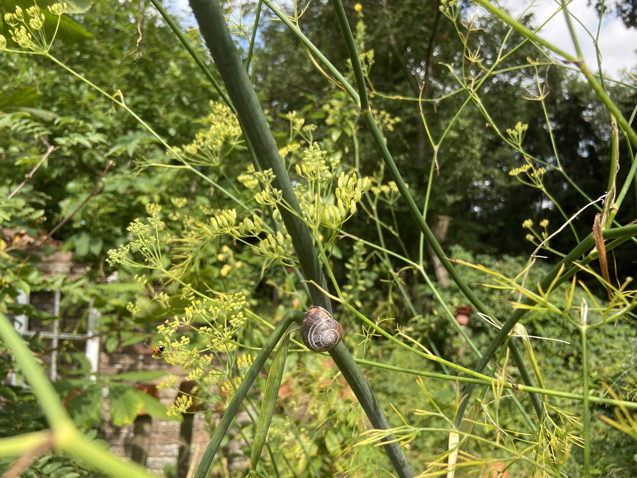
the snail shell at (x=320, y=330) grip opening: 0.026 metres.
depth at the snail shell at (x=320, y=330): 0.278 metres.
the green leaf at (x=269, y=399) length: 0.079 metres.
